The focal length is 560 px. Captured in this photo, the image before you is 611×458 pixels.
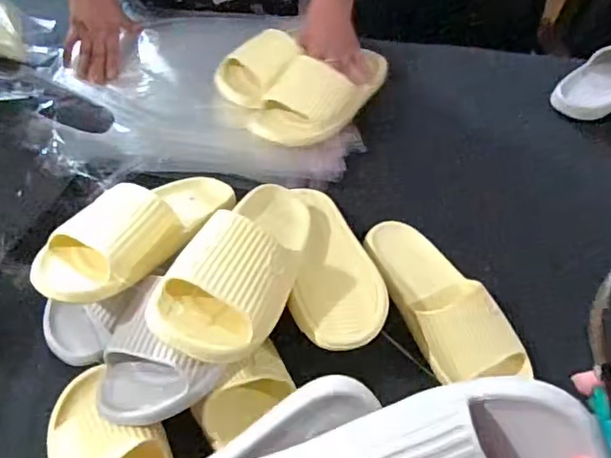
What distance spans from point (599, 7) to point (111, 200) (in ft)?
3.79

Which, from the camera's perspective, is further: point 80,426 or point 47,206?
point 47,206

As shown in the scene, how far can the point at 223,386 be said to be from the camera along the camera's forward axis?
52.0 centimetres

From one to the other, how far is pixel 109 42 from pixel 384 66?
429mm

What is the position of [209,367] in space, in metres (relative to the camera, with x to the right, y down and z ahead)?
(-0.088, 0.124, 0.508)

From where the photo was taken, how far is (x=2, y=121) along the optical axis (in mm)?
601

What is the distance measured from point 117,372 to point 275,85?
1.454 feet

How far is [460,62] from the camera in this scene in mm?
992

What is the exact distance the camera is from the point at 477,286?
2.196ft

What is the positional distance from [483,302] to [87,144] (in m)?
0.50

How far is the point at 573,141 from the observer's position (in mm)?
960

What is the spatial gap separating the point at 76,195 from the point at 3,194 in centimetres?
8.6

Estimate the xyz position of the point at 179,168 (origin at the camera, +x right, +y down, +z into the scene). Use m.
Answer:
(-0.165, -0.079, 0.719)

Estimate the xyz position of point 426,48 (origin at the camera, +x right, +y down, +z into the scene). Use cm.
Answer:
(20.7, -31.7, 99.7)

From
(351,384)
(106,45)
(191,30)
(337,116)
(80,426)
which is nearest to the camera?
(351,384)

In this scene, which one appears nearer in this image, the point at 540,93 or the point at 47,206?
the point at 47,206

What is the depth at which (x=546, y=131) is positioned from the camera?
3.194 ft

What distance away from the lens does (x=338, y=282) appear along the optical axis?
23.85 inches

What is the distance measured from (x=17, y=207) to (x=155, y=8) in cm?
50.0

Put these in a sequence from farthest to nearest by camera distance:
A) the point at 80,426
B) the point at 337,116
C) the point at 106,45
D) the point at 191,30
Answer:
the point at 191,30, the point at 106,45, the point at 337,116, the point at 80,426

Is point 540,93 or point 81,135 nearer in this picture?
point 81,135

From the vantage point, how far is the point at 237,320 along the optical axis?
513mm

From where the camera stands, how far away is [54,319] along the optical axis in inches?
23.35
